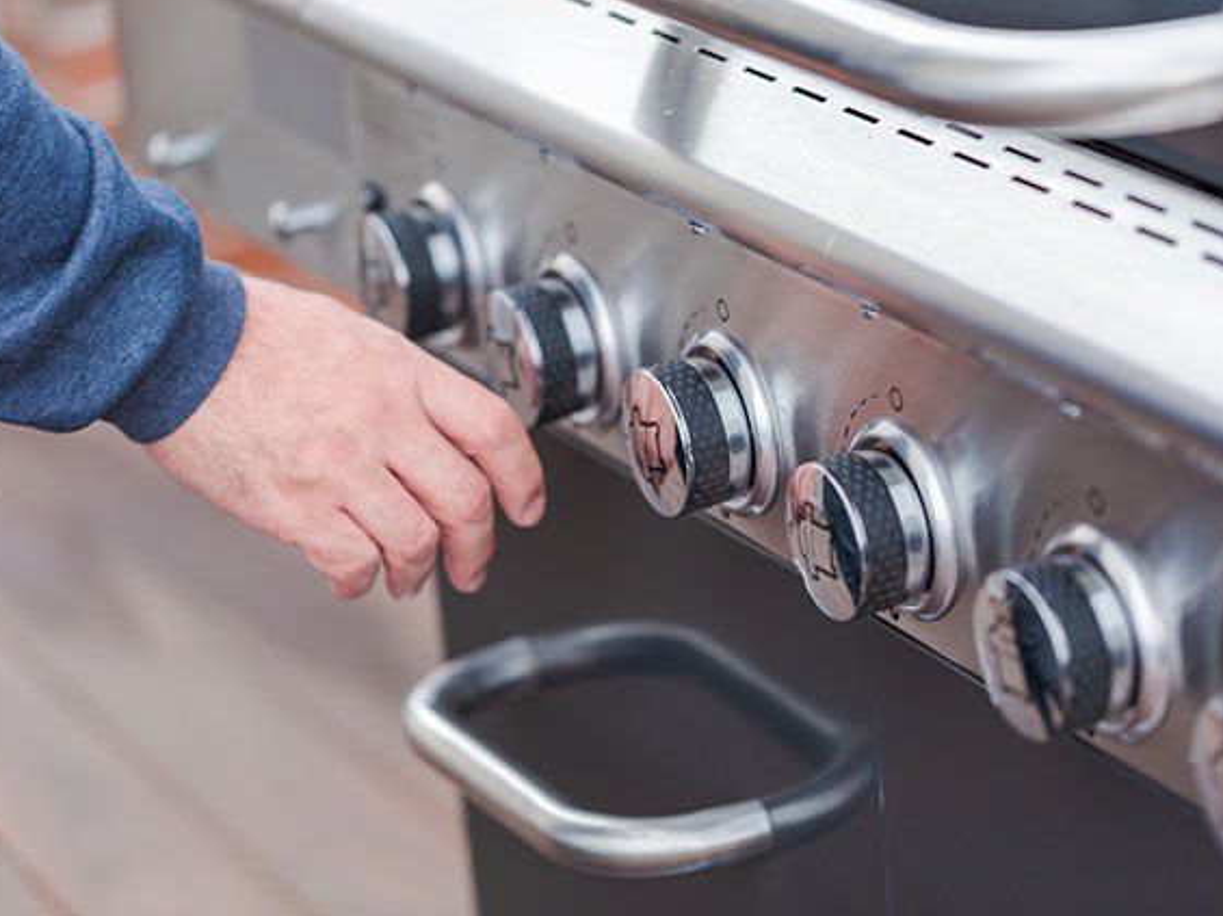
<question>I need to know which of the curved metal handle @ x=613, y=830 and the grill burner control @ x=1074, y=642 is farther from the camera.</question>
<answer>the curved metal handle</answer>
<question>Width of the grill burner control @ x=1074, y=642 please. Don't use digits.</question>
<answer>fifty millimetres</answer>
